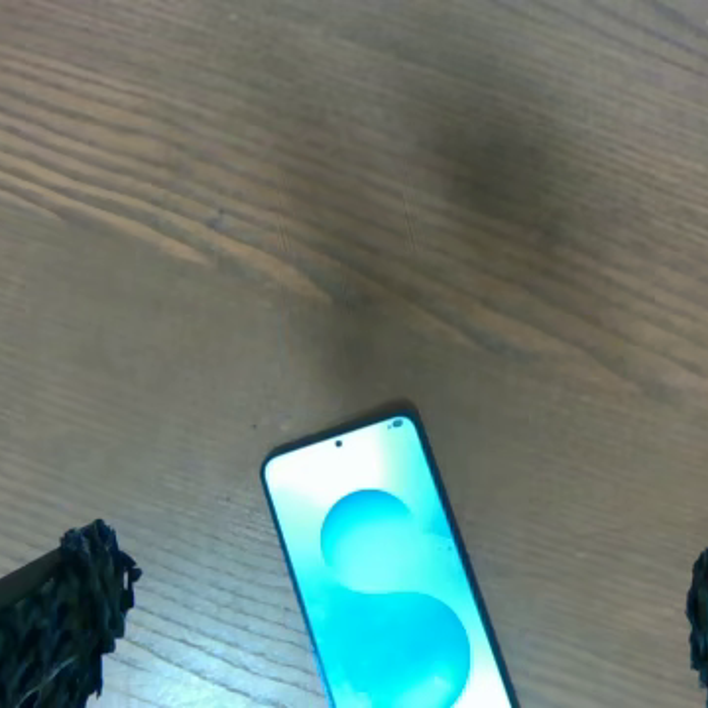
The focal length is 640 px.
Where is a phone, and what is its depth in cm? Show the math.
Location: (400, 632)
Edge pixels: (301, 608), (465, 552)
Size in the image = √((465 − 301)² + (608 − 552)²) = 173 px
Physical size ≈ 7.6 cm
Depth = focal length × physical size ÷ size in the image = 640 × 7.6 ÷ 173 = 28.1 cm
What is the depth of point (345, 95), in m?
0.336
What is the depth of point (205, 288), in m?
0.308
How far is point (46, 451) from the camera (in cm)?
28.6
